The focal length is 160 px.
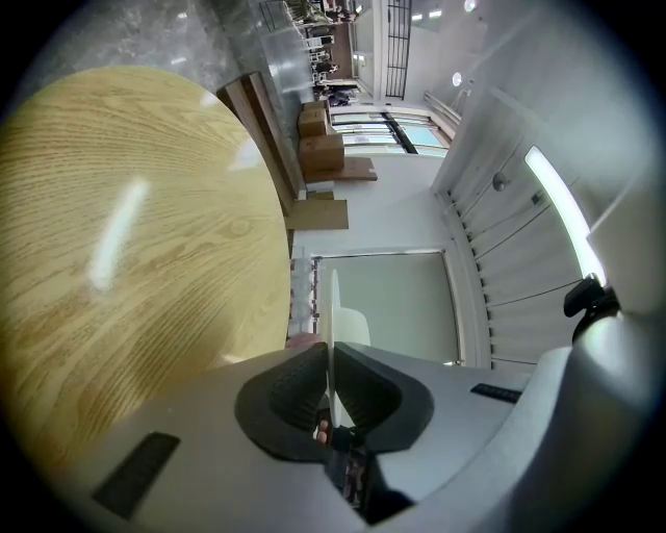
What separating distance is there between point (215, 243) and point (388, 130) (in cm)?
572.4

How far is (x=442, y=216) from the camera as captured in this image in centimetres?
218.1

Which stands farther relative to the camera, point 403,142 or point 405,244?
point 403,142

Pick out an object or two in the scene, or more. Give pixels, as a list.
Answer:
- tabletop (126, 251)

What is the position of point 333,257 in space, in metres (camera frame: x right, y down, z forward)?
(0.060, -0.146, 2.322)

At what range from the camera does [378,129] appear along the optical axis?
3729mm

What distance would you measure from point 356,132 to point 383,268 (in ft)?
13.858

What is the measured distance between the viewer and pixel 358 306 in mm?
2049

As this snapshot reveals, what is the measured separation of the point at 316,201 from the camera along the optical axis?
2418 mm

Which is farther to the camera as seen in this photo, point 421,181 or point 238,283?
point 421,181

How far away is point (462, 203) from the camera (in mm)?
1916

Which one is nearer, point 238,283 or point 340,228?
point 238,283

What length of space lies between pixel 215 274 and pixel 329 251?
2.029 meters

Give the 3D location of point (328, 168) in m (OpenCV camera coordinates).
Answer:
(-0.018, -1.607, 2.294)

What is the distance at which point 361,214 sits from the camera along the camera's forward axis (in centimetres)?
232.6

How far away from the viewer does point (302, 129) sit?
197.1cm

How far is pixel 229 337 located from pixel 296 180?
8.056ft

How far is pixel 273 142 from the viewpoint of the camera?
1.443 meters
